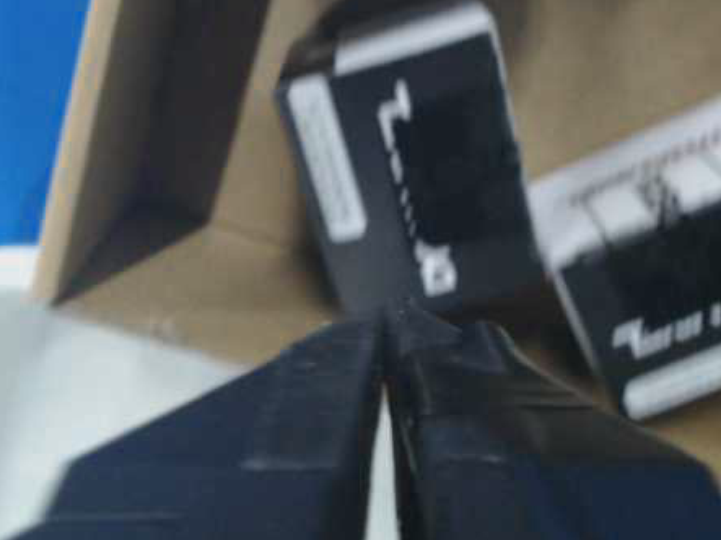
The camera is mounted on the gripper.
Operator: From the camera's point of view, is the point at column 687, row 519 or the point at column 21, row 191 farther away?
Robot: Of the point at column 21, row 191 and the point at column 687, row 519, the one farther from the camera is the point at column 21, row 191.
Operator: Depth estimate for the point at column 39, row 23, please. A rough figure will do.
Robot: Along the camera's viewing axis, the point at column 39, row 23 is 27 centimetres out.
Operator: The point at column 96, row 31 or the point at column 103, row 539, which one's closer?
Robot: Comparing how far the point at column 103, row 539 and the point at column 96, row 31 are from the camera, the nearer is the point at column 103, row 539.
